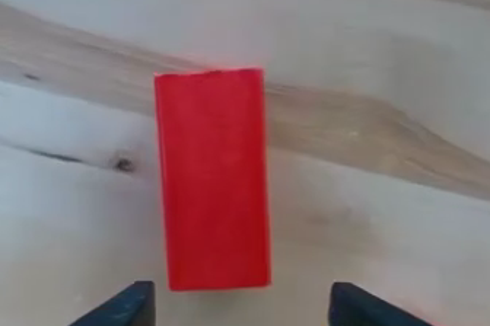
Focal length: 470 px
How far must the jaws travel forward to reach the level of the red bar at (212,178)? Around 2.8 centimeters.
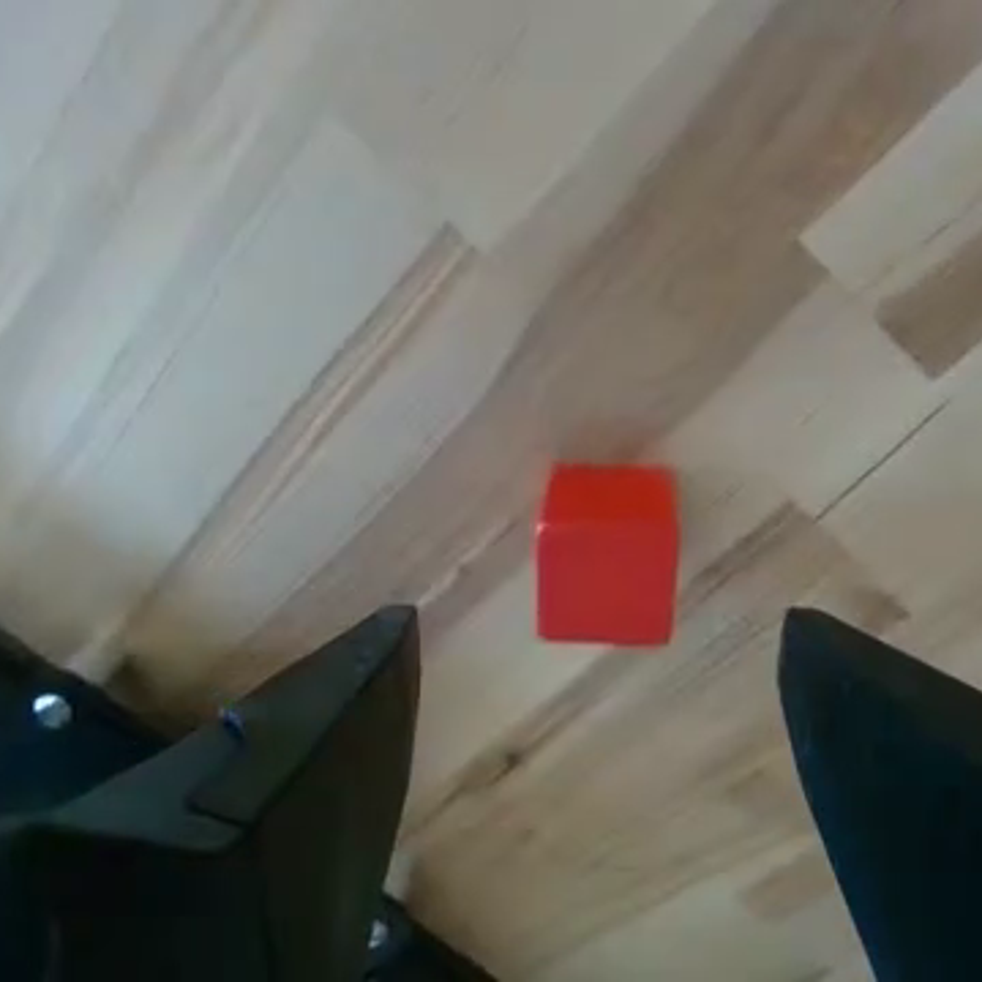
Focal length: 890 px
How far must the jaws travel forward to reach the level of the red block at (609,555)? Around 6.9 centimeters.
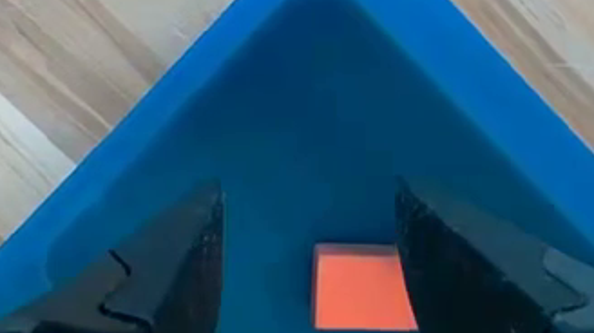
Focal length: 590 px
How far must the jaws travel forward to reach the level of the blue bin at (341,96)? Around 12.4 centimeters.
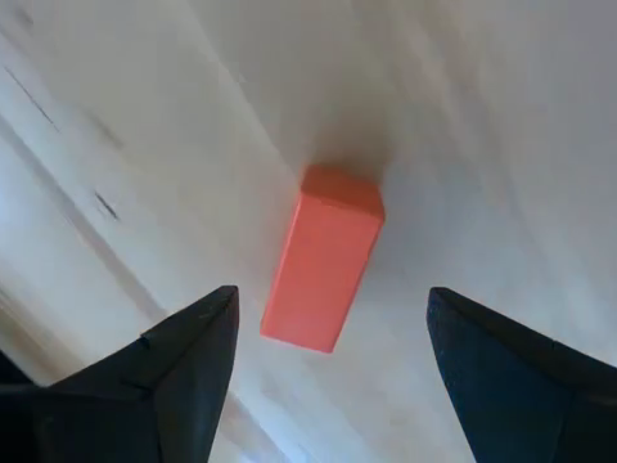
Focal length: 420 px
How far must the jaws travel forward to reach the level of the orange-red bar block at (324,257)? Around 3.5 centimeters.
